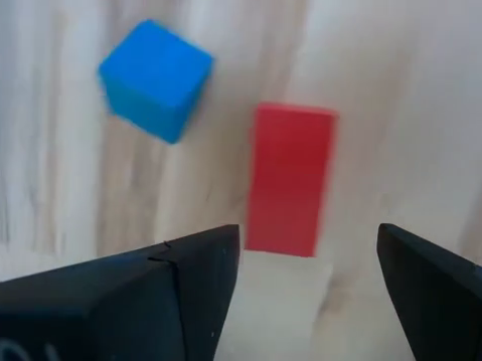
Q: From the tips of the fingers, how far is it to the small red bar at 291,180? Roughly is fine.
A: It's 3 centimeters.
